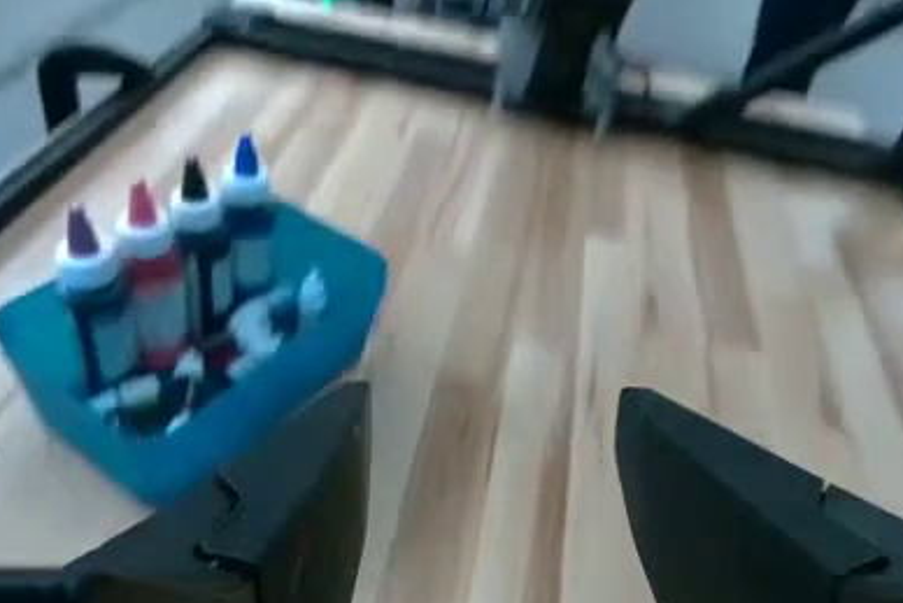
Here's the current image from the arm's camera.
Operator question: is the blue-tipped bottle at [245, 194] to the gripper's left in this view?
yes
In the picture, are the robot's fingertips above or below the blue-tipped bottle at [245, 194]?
below
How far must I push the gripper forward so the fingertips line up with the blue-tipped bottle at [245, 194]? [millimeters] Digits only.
342
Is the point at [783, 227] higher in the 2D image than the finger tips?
yes
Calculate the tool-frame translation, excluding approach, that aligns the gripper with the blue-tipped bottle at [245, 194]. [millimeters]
left: 127, down: 41
